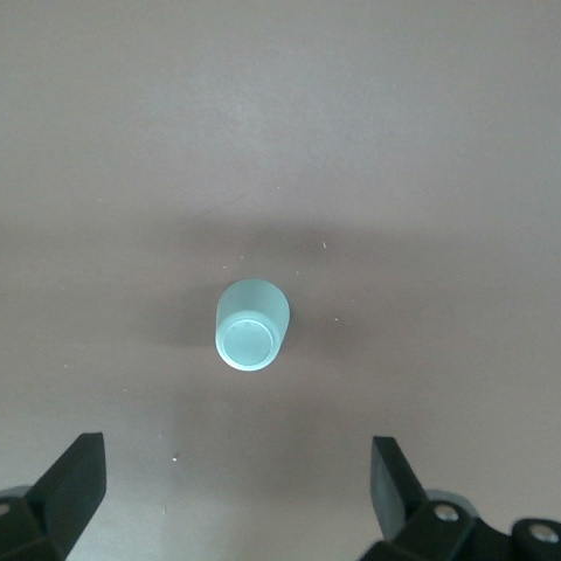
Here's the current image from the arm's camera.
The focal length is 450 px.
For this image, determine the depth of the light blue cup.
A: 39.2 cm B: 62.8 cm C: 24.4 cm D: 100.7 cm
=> A
